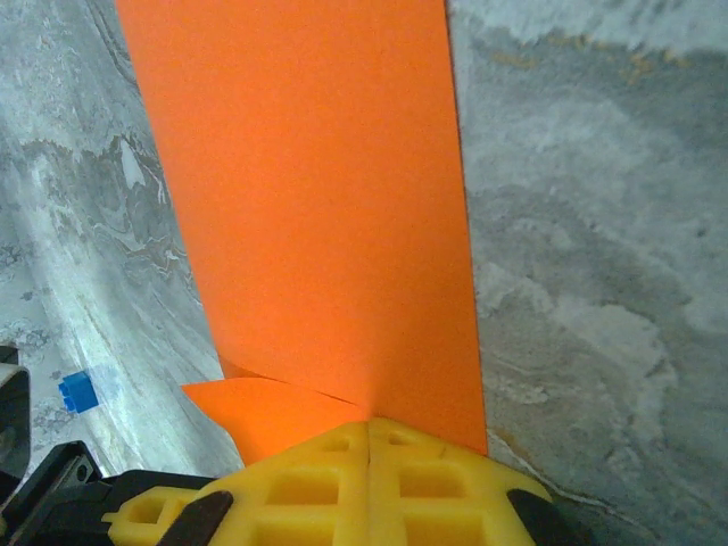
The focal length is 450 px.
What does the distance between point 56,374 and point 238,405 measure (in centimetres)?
61.0

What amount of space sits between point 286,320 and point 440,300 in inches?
1.97

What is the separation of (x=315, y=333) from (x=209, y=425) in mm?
110

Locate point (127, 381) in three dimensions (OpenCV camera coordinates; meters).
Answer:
(-0.156, 0.071, 0.290)

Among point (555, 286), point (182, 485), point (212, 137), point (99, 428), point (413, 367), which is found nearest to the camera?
point (555, 286)

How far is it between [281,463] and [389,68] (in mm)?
64

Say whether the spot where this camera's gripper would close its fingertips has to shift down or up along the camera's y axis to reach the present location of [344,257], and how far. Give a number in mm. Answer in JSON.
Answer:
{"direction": "up", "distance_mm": 38}

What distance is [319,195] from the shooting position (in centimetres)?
8.5

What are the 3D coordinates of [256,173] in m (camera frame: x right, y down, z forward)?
(-0.024, -0.022, 0.099)

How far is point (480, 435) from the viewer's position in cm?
7.2

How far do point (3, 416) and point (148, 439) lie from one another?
0.196 m

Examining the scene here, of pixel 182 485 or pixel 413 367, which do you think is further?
pixel 182 485

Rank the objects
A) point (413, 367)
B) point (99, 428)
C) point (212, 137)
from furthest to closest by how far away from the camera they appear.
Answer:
point (99, 428)
point (212, 137)
point (413, 367)

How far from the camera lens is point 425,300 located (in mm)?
72

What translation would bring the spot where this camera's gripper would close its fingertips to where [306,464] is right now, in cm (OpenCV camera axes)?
(-1.1, -0.4, -2.2)

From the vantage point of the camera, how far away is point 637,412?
53 millimetres

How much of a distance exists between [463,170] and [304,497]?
0.058m

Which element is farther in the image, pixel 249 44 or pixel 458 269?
pixel 249 44

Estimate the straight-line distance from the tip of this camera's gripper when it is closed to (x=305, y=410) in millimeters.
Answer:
27

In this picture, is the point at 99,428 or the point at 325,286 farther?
the point at 99,428

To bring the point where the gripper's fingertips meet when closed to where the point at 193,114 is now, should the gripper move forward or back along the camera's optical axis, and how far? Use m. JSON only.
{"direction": "forward", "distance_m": 0.019}

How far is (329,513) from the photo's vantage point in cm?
5.9

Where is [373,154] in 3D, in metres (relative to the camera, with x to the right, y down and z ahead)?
(0.001, -0.019, 0.071)

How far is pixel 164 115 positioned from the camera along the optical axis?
0.126 m

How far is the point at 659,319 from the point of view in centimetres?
4.8

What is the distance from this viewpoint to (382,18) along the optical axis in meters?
0.062

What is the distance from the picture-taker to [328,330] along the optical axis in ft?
0.315
